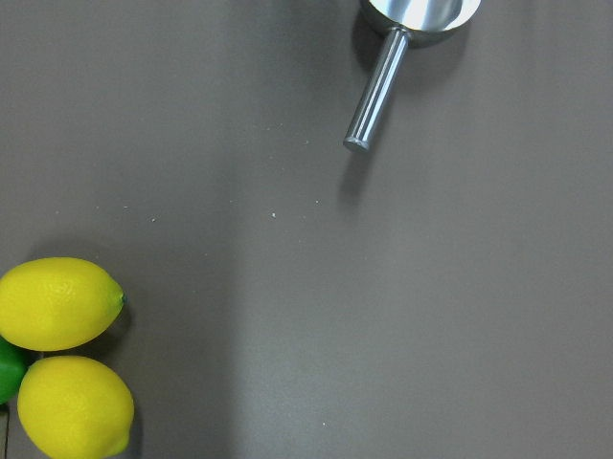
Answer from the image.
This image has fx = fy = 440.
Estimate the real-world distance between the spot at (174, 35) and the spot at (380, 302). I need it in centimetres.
27.6 cm
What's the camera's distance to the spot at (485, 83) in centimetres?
36.8 cm
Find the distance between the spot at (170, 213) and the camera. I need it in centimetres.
35.9 cm
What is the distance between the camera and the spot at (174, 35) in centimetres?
36.2 cm
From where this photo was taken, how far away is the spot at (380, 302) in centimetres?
36.3 cm
